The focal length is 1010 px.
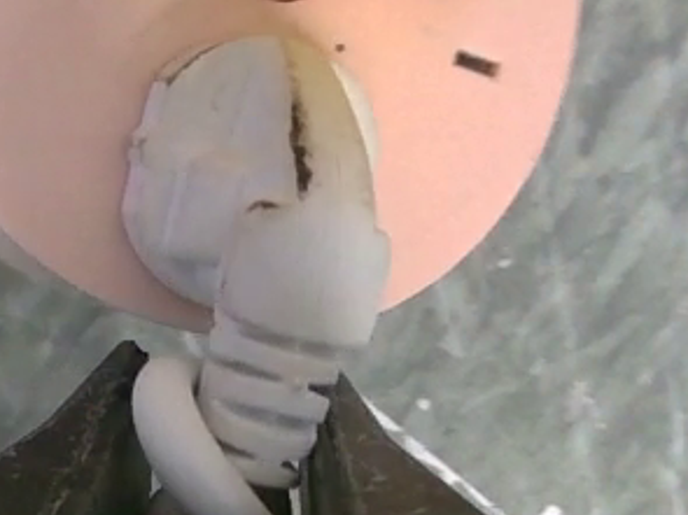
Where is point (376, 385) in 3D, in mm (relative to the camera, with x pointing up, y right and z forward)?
(-28, 7, 220)

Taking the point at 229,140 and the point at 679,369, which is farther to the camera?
the point at 679,369

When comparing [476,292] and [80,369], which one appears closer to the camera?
[80,369]

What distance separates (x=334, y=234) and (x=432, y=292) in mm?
115

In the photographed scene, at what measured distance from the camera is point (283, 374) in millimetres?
109

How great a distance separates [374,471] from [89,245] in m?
0.049

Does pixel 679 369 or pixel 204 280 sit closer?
pixel 204 280

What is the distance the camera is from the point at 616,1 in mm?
209

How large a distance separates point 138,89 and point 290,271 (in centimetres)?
3.5

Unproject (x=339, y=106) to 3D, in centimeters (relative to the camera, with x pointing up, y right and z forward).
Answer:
(1.7, -0.1, 11.2)

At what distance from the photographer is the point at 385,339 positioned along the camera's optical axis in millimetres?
216

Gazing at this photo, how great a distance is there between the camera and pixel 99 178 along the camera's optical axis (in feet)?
0.401

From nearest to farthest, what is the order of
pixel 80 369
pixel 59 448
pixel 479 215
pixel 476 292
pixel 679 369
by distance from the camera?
pixel 59 448 → pixel 479 215 → pixel 80 369 → pixel 476 292 → pixel 679 369

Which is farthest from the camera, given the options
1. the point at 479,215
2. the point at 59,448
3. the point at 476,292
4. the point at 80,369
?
the point at 476,292

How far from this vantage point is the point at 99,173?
12.2 centimetres

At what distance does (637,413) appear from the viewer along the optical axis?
268mm

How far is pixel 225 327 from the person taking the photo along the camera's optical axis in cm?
10.9

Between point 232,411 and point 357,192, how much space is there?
28 millimetres

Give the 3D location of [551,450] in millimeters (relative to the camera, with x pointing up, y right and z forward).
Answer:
(-49, 52, 257)

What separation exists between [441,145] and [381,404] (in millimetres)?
95

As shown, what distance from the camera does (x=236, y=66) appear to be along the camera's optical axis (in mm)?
115

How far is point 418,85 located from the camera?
0.138 m
